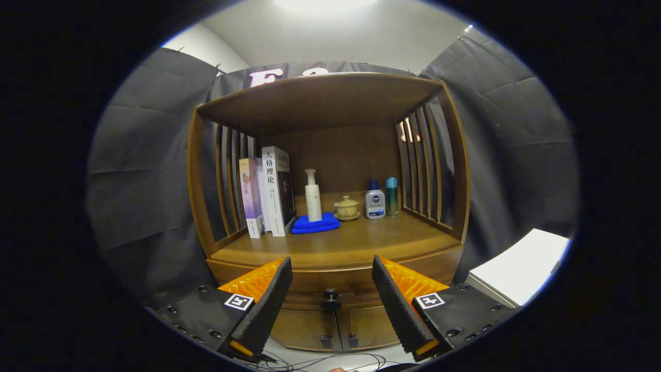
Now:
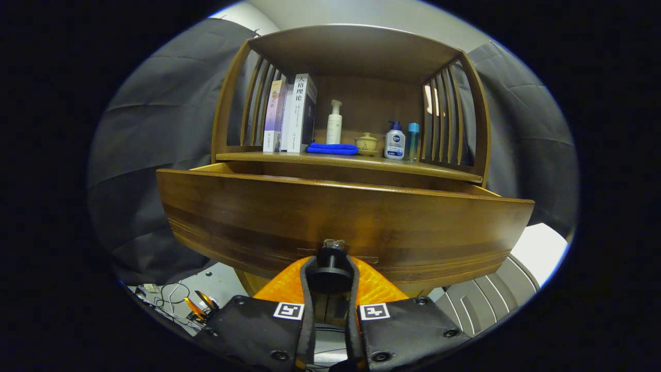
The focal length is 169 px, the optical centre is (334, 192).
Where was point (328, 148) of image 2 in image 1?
[311, 227]
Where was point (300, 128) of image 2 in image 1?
[279, 212]
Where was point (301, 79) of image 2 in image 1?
[268, 154]
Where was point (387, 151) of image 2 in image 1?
[368, 212]
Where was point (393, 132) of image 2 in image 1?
[371, 192]
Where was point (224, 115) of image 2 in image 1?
[203, 216]
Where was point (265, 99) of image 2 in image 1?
[237, 178]
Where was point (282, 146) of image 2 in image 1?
[267, 228]
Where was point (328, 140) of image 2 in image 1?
[310, 214]
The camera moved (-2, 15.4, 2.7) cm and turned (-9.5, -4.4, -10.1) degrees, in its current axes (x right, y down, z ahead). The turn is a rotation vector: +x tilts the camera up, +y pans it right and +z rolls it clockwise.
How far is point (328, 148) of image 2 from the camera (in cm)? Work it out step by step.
Match in image 1: (311, 227)
Lens distortion: too large to triangulate
Depth ≈ 43.4 cm
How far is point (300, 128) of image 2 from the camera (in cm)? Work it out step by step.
Match in image 1: (279, 212)
Lens distortion: too large to triangulate
Depth ≈ 39.8 cm
